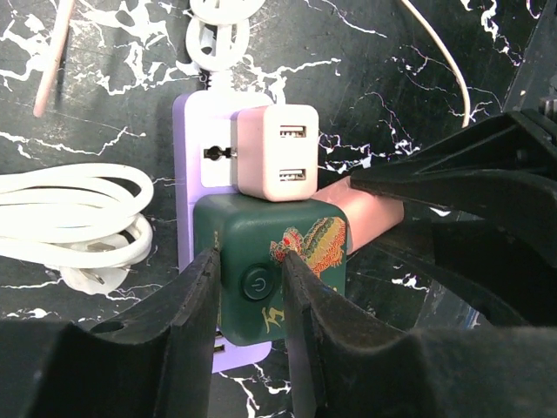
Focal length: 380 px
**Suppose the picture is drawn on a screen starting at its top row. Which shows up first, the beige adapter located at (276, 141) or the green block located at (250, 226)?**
The beige adapter.

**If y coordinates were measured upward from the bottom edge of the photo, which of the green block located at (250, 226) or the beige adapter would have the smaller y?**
The green block.

